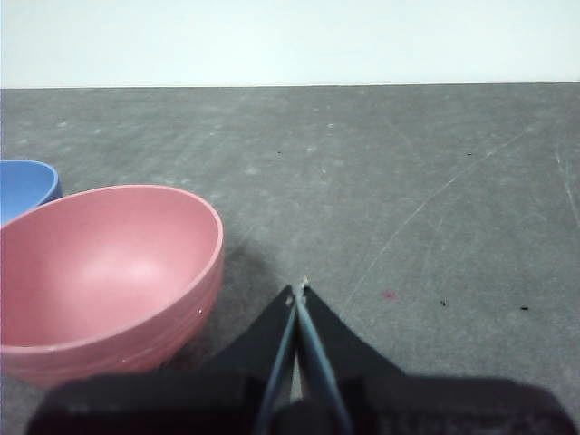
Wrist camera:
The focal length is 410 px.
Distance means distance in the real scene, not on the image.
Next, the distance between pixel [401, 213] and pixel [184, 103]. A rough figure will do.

Approximately 19 in

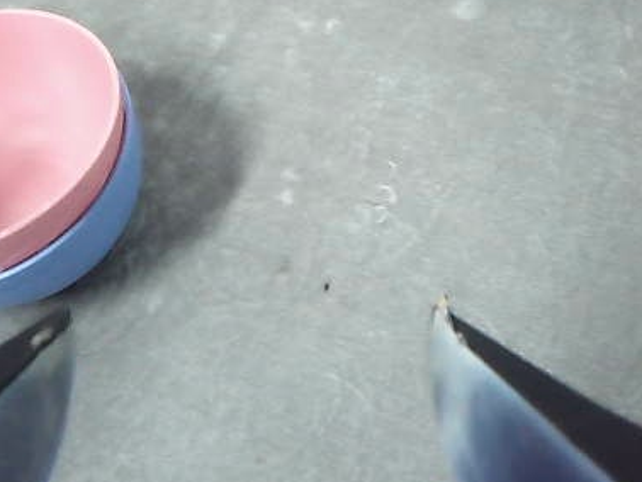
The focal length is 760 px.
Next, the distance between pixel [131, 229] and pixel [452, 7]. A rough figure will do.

Approximately 9 in

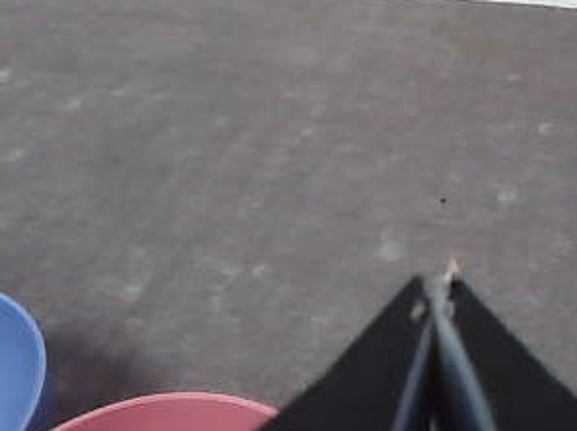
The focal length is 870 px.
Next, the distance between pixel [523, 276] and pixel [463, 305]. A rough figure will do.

Approximately 15 in

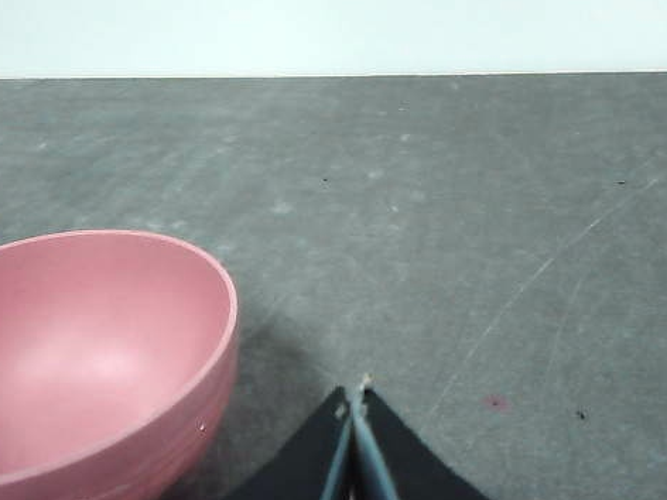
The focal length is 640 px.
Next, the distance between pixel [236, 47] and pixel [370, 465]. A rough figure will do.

Approximately 29 in

